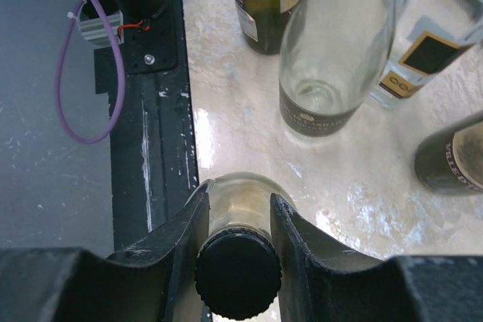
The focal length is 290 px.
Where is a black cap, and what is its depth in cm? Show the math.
Pixel: (238, 267)
Edges: (196, 274), (280, 274)
Size in pixels = 280 - 196 = 84 px
Actual size ≈ 2.7 cm
Depth = focal length × actual size / size in pixels = 290 × 2.7 / 84 = 9.3 cm
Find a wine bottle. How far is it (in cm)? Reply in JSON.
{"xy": [469, 155], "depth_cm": 22.9}
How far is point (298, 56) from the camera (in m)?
0.202
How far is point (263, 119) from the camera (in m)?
0.362
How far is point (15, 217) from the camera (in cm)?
37.8
